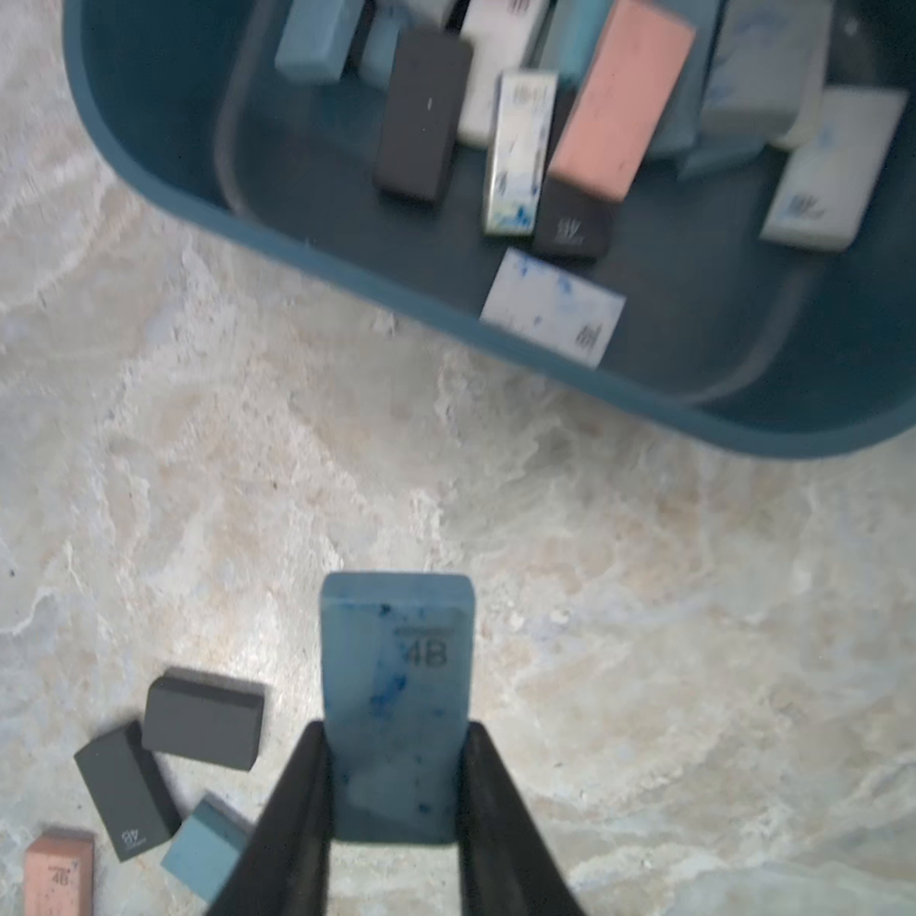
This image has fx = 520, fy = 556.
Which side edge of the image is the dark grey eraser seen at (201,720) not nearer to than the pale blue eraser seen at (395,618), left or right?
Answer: right
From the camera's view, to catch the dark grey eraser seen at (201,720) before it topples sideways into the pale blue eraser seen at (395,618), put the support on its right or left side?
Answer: right
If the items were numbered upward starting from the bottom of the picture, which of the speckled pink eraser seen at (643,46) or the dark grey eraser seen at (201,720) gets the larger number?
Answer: the speckled pink eraser
